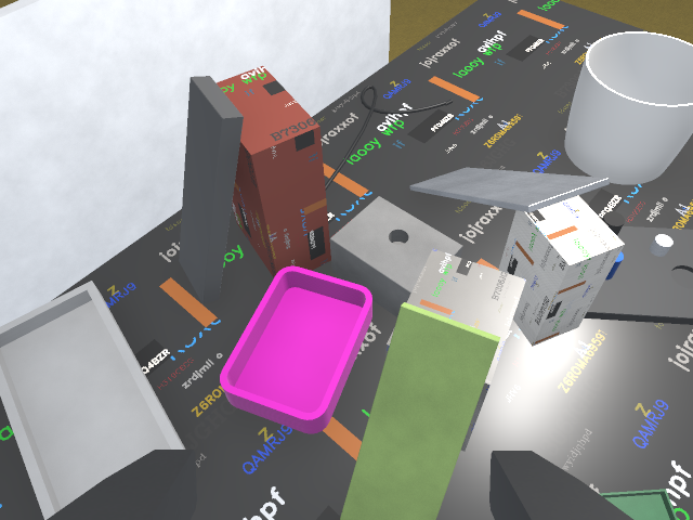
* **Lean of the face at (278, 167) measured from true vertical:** 0 deg
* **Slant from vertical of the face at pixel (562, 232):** 90 deg
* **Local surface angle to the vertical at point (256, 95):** 90 deg
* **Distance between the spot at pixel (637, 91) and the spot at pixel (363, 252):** 43.2 centimeters
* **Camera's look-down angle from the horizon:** 52 deg
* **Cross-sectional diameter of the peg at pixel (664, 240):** 1.7 centimeters
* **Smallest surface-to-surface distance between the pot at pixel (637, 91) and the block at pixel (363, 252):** 22.6 centimeters
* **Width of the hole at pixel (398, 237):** 2.0 centimeters
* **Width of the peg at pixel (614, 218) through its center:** 2.1 centimeters
